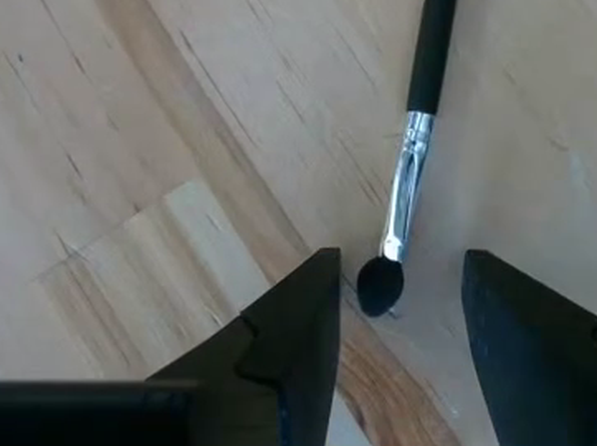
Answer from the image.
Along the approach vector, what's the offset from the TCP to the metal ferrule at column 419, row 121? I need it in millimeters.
It's 9 mm.
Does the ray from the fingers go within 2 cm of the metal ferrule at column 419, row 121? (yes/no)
No
